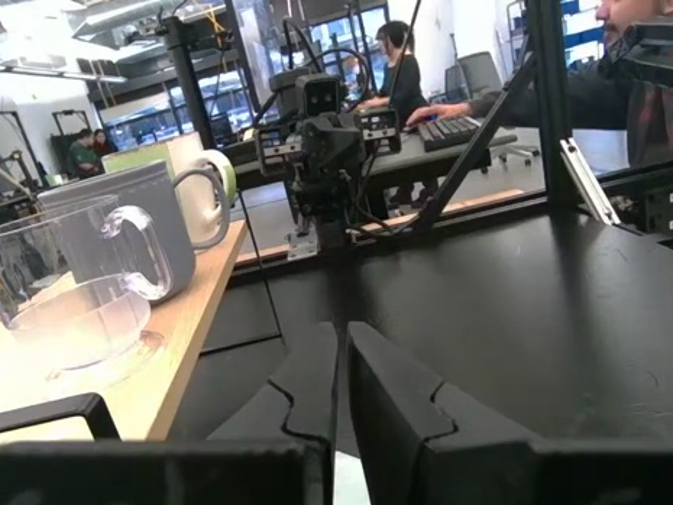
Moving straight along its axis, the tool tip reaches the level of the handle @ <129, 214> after 112 mm.
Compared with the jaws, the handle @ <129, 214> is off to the left.
